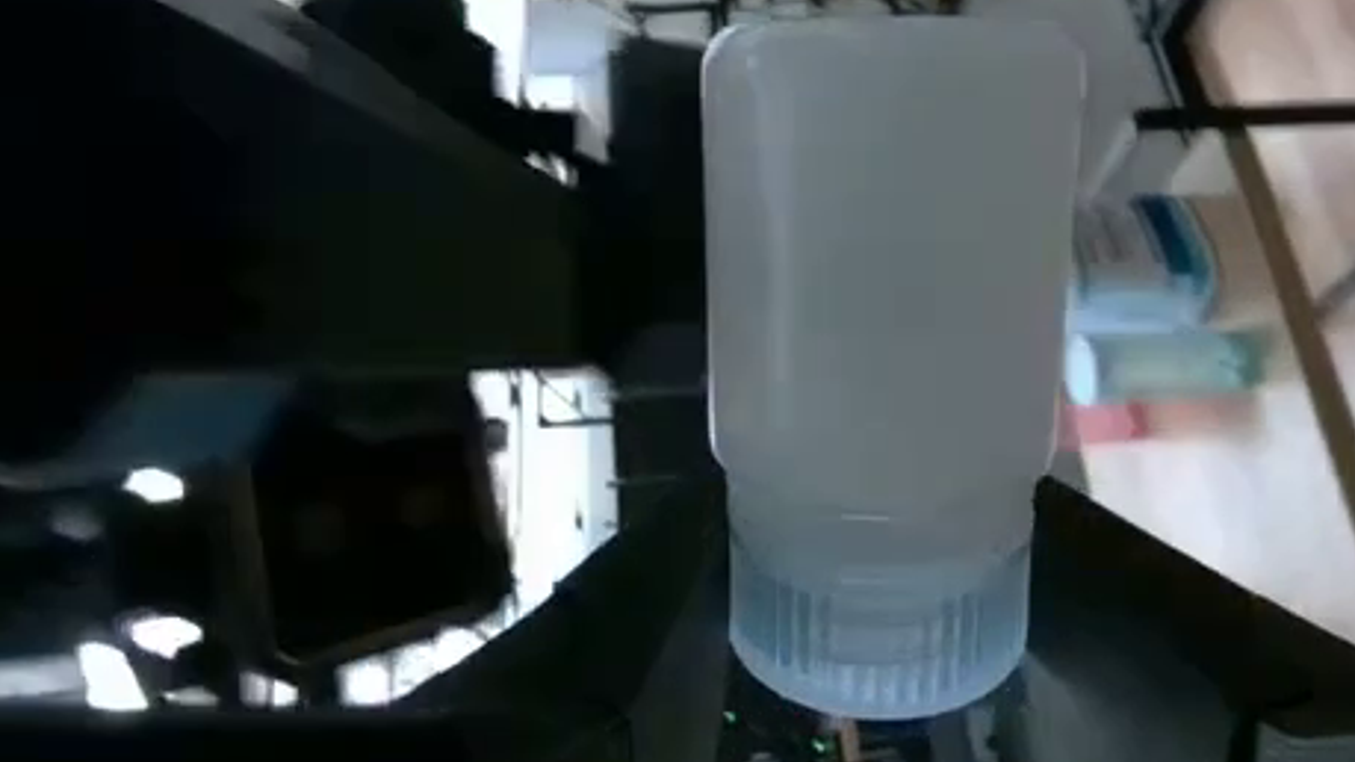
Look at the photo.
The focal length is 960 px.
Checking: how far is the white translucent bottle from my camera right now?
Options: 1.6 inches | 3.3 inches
3.3 inches
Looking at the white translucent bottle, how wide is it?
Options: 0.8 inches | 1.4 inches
1.4 inches
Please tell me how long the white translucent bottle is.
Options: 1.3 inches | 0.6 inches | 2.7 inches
2.7 inches
